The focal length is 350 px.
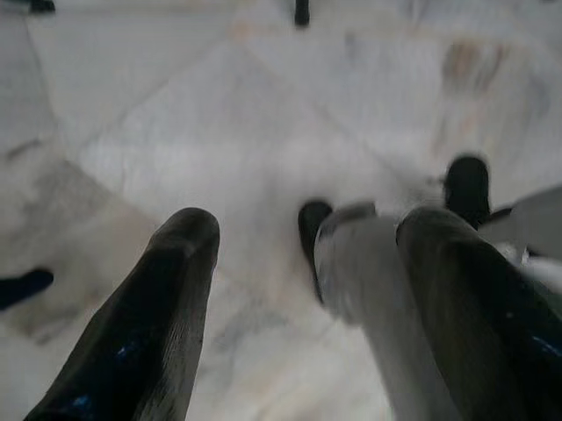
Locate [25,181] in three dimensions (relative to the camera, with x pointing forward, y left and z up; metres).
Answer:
(0.577, 0.429, 0.050)

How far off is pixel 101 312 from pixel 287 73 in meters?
0.569

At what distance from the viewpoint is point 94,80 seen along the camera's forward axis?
56.2cm

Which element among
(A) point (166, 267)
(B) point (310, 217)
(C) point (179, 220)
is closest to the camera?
(A) point (166, 267)

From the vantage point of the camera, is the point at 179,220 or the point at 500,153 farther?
the point at 500,153

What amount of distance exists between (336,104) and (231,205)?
24.2 cm

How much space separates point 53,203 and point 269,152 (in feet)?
1.223

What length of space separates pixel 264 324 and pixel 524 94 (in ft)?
1.957

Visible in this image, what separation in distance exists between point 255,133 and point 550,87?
50.8 cm

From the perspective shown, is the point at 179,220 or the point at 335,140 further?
the point at 335,140

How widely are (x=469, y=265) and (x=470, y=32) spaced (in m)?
0.656

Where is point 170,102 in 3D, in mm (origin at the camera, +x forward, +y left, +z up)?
(570, 183, 178)

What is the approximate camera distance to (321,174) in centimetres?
59.1

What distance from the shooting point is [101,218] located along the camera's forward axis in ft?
1.928

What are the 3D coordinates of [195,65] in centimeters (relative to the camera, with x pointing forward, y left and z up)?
(56.6, 14.2, 23.6)

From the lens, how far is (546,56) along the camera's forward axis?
588 mm

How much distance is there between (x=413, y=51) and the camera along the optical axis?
1.899ft

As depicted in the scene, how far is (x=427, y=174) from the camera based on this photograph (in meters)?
0.599

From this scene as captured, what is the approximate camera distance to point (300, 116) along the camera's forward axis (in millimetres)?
581

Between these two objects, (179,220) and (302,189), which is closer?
(179,220)

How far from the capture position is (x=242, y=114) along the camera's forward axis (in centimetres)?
57.7

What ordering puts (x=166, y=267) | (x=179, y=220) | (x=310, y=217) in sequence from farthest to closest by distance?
(x=310, y=217)
(x=179, y=220)
(x=166, y=267)

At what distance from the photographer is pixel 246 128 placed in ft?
1.900
